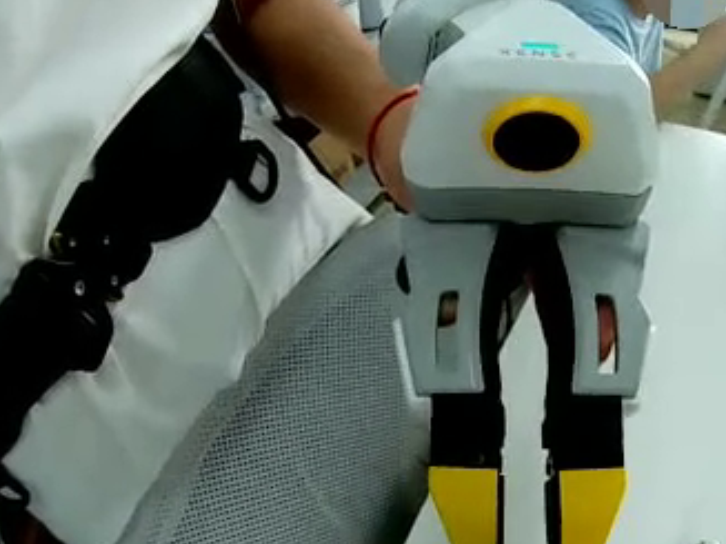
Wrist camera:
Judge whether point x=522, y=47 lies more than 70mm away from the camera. Yes.
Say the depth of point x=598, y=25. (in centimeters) 61.1cm.
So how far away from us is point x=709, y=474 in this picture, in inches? 9.7in.
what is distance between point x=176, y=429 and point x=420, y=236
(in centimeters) 16.7cm.
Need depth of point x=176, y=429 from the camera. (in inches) 9.1in.
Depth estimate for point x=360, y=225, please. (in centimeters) 35.8cm.
